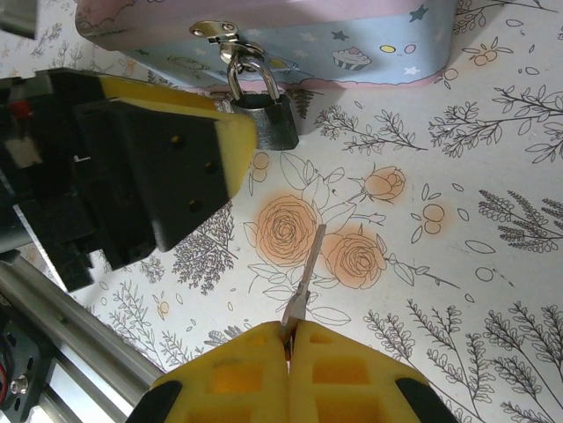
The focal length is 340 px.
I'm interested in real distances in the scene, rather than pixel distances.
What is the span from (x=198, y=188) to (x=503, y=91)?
0.14 metres

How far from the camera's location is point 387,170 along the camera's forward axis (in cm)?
16.5

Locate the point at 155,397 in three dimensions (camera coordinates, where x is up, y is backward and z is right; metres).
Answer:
(-0.033, -0.061, -0.023)

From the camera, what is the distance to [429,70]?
15.1cm

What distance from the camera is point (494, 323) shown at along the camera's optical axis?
0.451 ft

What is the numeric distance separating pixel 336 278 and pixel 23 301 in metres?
0.30

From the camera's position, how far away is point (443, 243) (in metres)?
0.15

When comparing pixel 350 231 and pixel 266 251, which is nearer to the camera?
pixel 350 231

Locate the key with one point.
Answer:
(304,275)

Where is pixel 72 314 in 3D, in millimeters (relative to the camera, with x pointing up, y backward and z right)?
(-83, -274, -170)

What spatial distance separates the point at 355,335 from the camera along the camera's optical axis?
6.42 inches

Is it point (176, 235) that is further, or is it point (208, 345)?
point (208, 345)

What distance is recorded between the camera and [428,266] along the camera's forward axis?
152 millimetres

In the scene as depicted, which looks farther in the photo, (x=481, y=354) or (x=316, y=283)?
(x=316, y=283)

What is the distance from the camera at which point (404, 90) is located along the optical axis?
0.543 feet

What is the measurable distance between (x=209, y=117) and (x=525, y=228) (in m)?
0.13

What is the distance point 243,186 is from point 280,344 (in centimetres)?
13.6

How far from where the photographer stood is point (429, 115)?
0.16 metres
